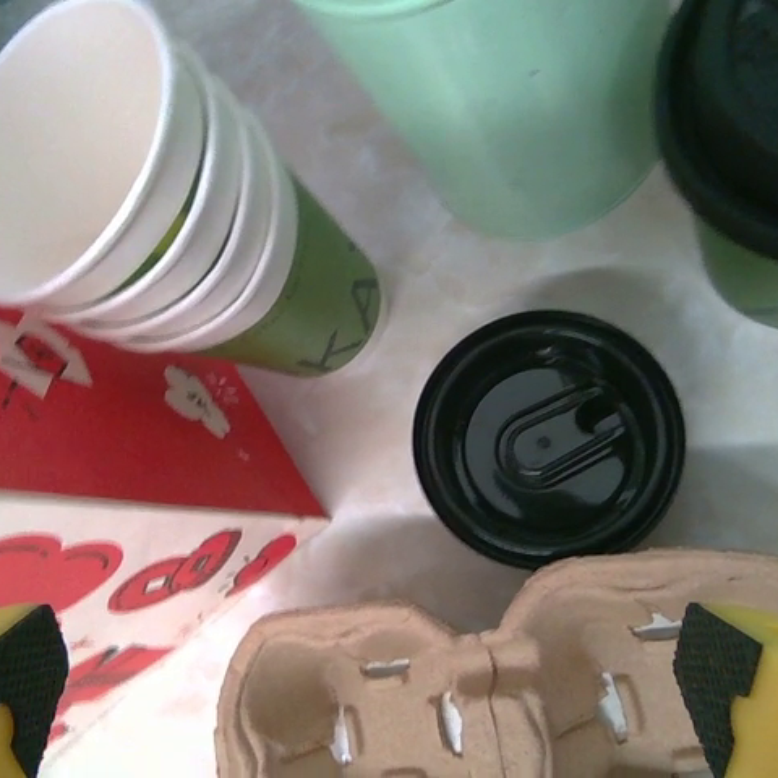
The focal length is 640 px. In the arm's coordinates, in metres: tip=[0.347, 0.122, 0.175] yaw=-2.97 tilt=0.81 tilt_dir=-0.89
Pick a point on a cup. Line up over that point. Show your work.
Cup: pixel (517, 98)
Spot straight below the gripper: (544, 590)
Gap right in the image ≈ 0.013 m, ignoring height (the point only appears left of the landing spot because of the viewpoint)
Gap up in the image ≈ 0.138 m
Image right, in the arm's axes = (cos(yaw), sin(yaw)) = (cos(-2.97), sin(-2.97)) = (-0.985, -0.171)
Image up, in the arm's axes = (-sin(yaw), cos(yaw)) = (0.171, -0.985)
Move = gap right · image right + gap up · image up = 0.013 · (-0.985, -0.171) + 0.138 · (0.171, -0.985) = (0.011, -0.138) m
Target = tip + move = (0.347, 0.122) + (0.011, -0.138) = (0.358, -0.016) m
Distance to move = √(0.011² + (-0.138)²) = 0.138 m
Already lined up (within 0.02 m)? 0.138 ≥ 0.02, so no
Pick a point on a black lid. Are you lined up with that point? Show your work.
Black lid: pixel (550, 428)
Spot straight below the gripper: (544, 590)
Gap right in the image ≈ 0.001 m
Gap up in the image ≈ 0.055 m
Image right, in the arm's axes = (cos(yaw), sin(yaw)) = (cos(-2.97), sin(-2.97)) = (-0.985, -0.171)
Image up, in the arm's axes = (-sin(yaw), cos(yaw)) = (0.171, -0.985)
Move = gap right · image right + gap up · image up = 0.001 · (-0.985, -0.171) + 0.055 · (0.171, -0.985) = (0.008, -0.054) m
Target = tip + move = (0.347, 0.122) + (0.008, -0.054) = (0.355, 0.068) m
Distance to move = √(0.008² + (-0.054)²) = 0.055 m
Lined up (within 0.02 m)? 0.055 ≥ 0.02, so no
